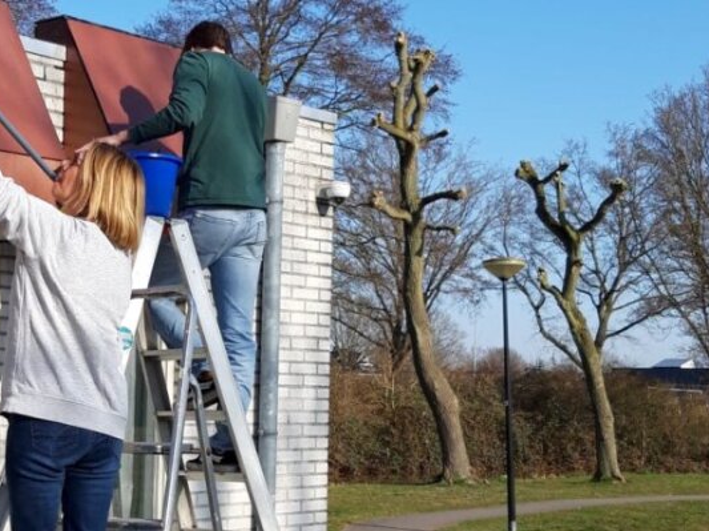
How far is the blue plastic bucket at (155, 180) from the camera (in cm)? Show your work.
Edges: (155, 150), (155, 217)
Actual span ≈ 26.0 cm
Span in pixels = 217 − 150 = 67 px
Focal length ≈ 1500 px
Depth = focal length × actual span ÷ span in pixels = 1500 × 26.0 ÷ 67 = 582.1 cm
